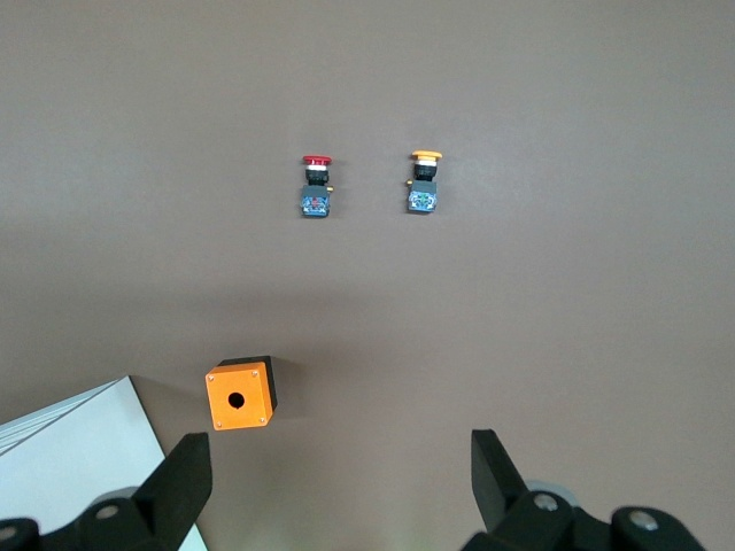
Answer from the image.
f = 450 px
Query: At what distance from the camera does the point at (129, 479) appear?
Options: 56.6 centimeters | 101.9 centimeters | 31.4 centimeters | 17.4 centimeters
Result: 56.6 centimeters
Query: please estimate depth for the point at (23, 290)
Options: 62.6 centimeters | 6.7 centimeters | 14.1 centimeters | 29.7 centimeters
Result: 62.6 centimeters
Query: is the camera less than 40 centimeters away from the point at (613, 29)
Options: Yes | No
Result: No
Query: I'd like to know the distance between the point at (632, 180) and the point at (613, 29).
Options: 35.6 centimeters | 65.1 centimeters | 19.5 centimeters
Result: 19.5 centimeters
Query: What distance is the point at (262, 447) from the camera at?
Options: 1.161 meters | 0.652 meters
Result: 0.652 meters
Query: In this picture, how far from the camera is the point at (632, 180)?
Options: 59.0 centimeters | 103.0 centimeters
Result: 59.0 centimeters
